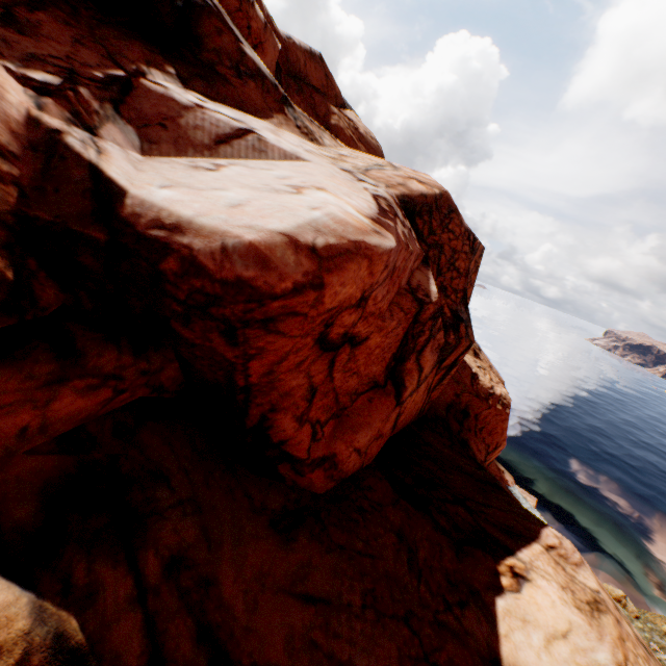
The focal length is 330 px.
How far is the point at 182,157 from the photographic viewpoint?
7207 mm

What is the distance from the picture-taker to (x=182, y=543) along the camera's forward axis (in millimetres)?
4992

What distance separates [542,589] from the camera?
7215mm

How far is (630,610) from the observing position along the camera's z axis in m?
27.2

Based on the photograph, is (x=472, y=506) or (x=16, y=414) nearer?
(x=16, y=414)

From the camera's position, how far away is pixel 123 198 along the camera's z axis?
210 inches

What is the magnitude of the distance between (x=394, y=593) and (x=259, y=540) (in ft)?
9.26

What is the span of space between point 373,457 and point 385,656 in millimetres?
4047

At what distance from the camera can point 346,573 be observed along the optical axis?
6152mm

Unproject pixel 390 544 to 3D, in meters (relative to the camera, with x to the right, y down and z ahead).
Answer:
(1.24, 4.54, 7.14)

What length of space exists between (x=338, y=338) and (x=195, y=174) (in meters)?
4.28

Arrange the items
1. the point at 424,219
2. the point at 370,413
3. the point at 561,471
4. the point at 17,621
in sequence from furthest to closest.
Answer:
1. the point at 561,471
2. the point at 424,219
3. the point at 370,413
4. the point at 17,621

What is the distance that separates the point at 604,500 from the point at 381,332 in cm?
5284

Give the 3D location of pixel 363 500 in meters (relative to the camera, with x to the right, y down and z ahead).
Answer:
(0.72, 3.90, 7.78)

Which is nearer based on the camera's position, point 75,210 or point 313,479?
point 75,210

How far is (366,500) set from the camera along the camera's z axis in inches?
308

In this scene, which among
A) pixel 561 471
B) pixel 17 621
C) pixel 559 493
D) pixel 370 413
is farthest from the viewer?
pixel 561 471

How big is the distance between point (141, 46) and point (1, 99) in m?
4.97

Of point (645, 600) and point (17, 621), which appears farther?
point (645, 600)

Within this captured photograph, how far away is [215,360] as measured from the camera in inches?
210

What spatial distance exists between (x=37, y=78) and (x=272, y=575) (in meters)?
9.04

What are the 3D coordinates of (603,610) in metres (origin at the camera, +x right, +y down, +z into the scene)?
(5.73, 5.89, 7.07)

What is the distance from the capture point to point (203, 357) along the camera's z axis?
17.8 feet
